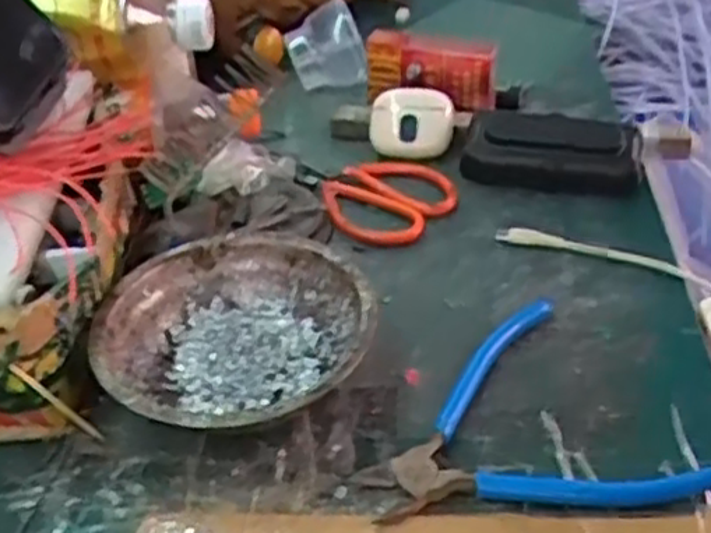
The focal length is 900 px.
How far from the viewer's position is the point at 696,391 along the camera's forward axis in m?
0.421

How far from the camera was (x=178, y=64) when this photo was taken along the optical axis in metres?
0.586

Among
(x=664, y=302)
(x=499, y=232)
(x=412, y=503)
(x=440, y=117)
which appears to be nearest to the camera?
(x=412, y=503)

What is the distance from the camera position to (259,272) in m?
0.471

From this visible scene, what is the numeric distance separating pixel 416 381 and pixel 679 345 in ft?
0.444

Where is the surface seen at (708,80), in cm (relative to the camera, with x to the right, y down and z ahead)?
(60.2, -31.8, 150.6)

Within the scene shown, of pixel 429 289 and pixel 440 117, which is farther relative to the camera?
pixel 440 117

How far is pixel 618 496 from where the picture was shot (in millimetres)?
370

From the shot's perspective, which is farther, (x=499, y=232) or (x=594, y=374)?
(x=499, y=232)

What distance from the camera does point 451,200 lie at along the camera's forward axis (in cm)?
55.3

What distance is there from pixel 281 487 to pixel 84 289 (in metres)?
0.128

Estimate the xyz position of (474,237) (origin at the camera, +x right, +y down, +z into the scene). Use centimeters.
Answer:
(6.9, -1.7, 52.2)

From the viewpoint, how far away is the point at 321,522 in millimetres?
374

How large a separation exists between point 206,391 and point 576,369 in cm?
18.1

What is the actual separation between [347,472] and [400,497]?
30 millimetres

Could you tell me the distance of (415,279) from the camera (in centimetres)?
49.6

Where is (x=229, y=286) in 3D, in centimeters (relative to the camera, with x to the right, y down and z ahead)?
(-6.6, 1.1, 47.2)

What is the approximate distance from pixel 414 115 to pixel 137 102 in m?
0.179

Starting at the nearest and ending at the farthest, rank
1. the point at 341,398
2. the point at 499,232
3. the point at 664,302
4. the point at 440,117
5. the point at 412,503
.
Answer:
1. the point at 412,503
2. the point at 341,398
3. the point at 664,302
4. the point at 499,232
5. the point at 440,117

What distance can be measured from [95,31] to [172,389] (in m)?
0.223

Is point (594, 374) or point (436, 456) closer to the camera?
point (436, 456)

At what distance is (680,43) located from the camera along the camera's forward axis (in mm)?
1529

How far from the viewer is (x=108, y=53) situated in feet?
1.726
